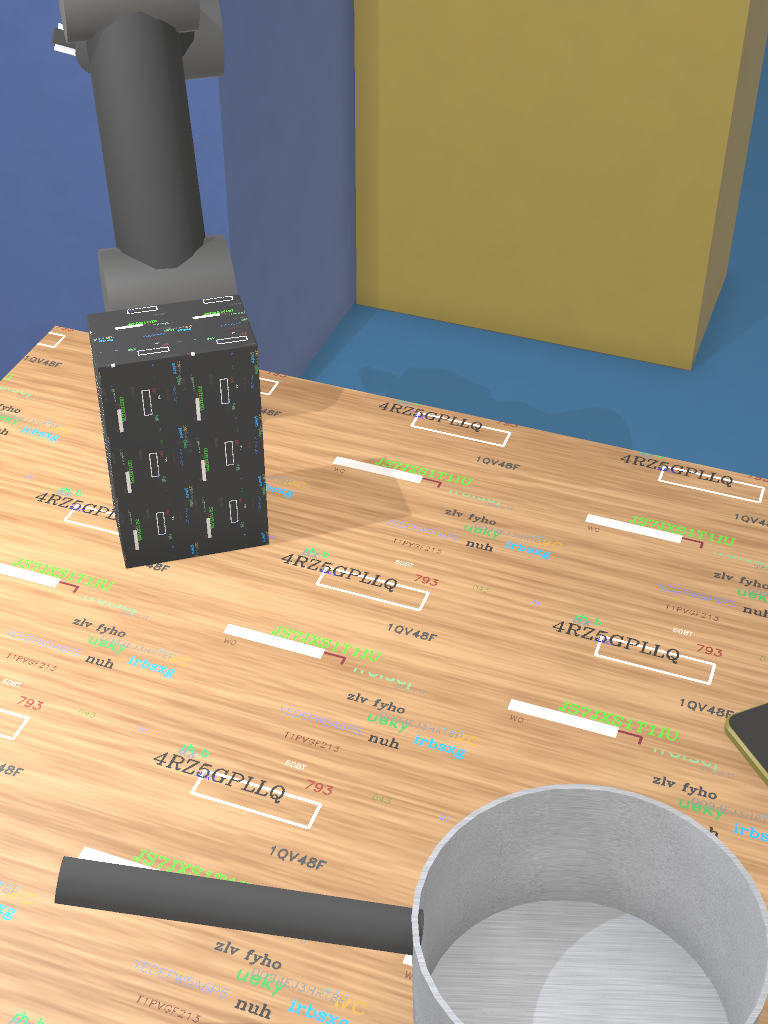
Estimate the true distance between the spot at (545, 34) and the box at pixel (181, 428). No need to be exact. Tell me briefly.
Roughly 1.32 m in a straight line.
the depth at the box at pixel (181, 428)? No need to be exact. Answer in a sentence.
It's 0.98 m away.
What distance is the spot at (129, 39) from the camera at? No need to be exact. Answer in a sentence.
Its depth is about 1.04 m.
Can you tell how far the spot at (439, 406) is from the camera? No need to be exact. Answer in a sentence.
That's 2.27 m.
